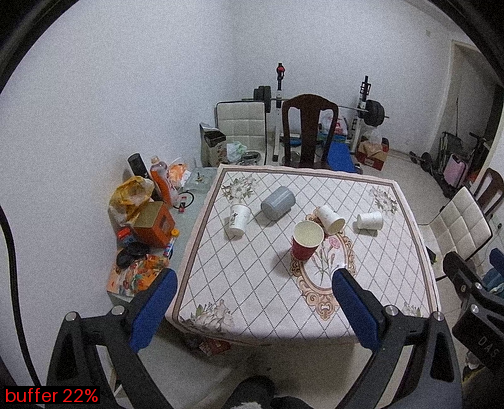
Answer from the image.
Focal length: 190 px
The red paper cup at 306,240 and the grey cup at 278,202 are 7.2 inches apart.
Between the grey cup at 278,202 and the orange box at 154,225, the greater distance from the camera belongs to the grey cup.
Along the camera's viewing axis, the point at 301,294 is 19.7 inches out.
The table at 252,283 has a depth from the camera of 20.9 inches.
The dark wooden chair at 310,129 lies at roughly 50.3 inches from the camera.
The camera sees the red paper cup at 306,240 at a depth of 19.6 inches.
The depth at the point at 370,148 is 74.1 inches.
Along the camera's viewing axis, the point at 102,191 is 19.5 inches out.
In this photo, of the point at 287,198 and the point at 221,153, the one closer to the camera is the point at 287,198.
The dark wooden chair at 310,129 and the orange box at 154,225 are 47.9 inches apart.
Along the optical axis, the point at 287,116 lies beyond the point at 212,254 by 24.4 inches.
